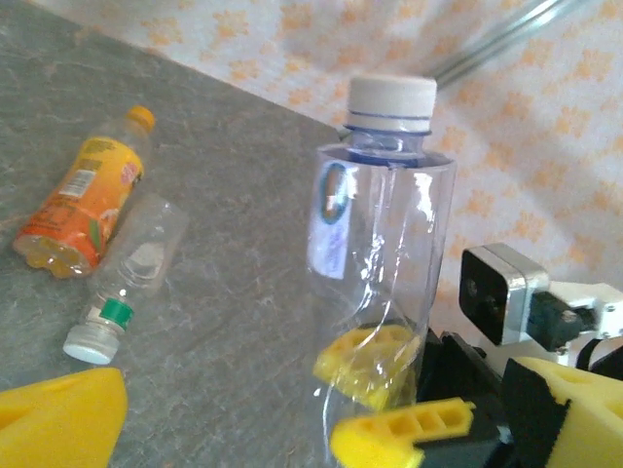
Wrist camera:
Q1. In this picture, how far from the camera is the spot at pixel 528,99 in m?
A1. 0.688 m, roughly.

Q2. From the camera, how far is the green-ringed cap at 92,343 in m?
A2. The depth is 0.309 m.

Q3. Tell me how far into the scene the spot at pixel 282,86 sits, measured from the camera. (in m)
A3. Estimated at 0.698 m.

Q4. Looking from the camera, how much further away is the spot at pixel 71,80 than the orange bottle at 82,199 in m?
A4. I'd say 0.101 m.

Q5. How far into the scene is the spot at pixel 111,84, counting from the camera in m?
A5. Looks like 0.468 m.

Q6. please estimate depth for the spot at pixel 230,18
(in m)
A6. Close to 0.528 m.

Q7. Let me check the distance from the green-ringed cap at 92,343 to the orange bottle at 82,199. (in m)
A7. roughly 0.122 m

Q8. At what distance from the camera does the spot at pixel 514,182 appear in m?
A8. Looks like 0.699 m.

